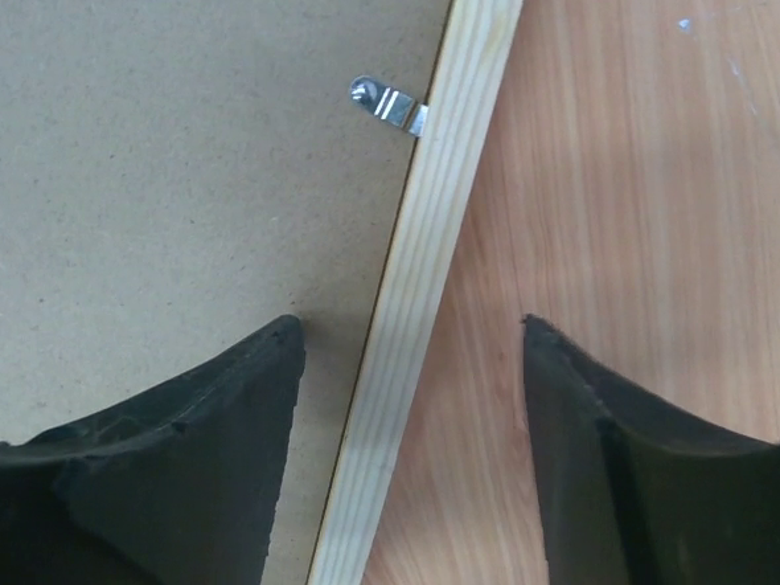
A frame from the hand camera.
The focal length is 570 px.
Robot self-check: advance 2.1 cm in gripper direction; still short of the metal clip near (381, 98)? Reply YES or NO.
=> YES
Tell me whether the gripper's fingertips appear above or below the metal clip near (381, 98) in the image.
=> below
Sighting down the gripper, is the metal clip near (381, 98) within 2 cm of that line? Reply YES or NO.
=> NO
